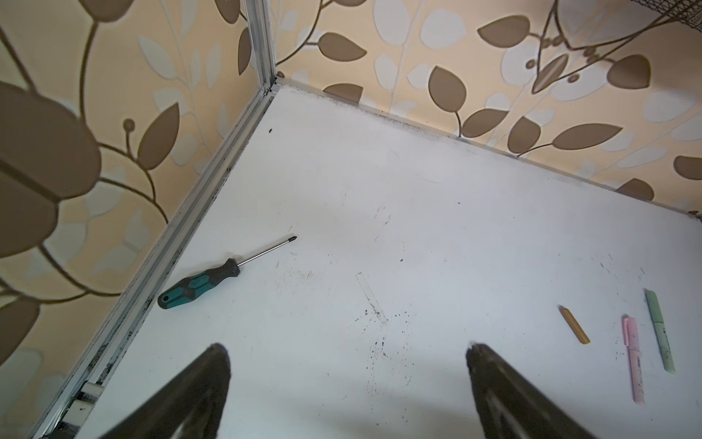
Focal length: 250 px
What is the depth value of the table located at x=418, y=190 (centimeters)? 52.2 centimetres
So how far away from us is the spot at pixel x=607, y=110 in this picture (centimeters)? 50.8 centimetres
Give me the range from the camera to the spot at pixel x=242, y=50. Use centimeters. 52.7 centimetres
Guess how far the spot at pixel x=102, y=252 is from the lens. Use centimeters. 33.9 centimetres
